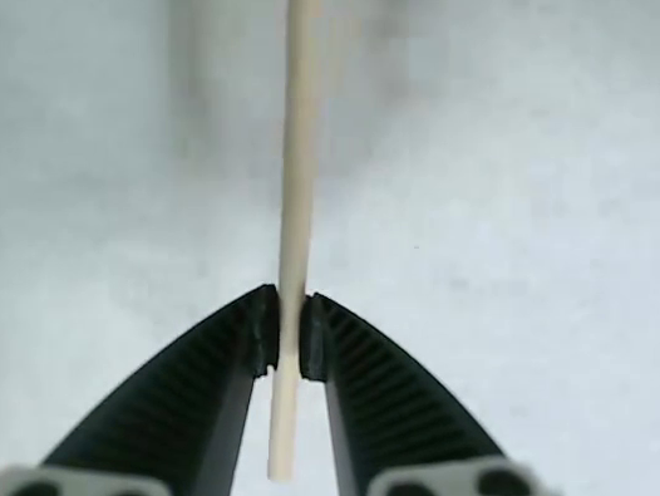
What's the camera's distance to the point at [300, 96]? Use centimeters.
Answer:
About 12.8 cm.
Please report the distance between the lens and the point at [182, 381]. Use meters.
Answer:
About 0.102 m from the camera.
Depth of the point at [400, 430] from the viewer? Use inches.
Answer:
Depth: 3.6 in.
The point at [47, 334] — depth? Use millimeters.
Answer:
Close to 145 mm.
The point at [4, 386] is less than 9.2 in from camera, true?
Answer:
yes
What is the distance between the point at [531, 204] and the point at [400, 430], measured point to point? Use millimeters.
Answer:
My estimate is 78 mm.
